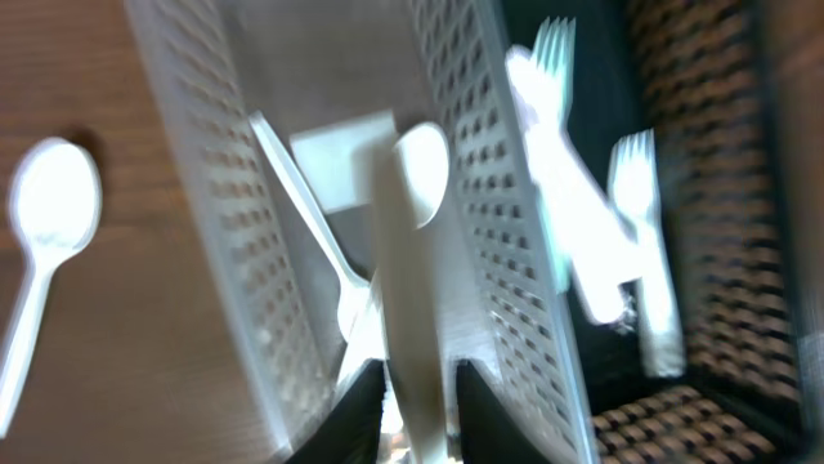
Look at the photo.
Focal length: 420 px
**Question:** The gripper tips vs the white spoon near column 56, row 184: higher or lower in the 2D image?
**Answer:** Lower.

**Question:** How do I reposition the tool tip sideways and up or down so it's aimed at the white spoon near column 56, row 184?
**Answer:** Left by 0.183 meters; up by 0.001 meters.

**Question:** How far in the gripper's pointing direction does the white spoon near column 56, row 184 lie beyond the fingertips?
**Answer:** 0.130 meters.

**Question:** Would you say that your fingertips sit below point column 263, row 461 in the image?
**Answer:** No.

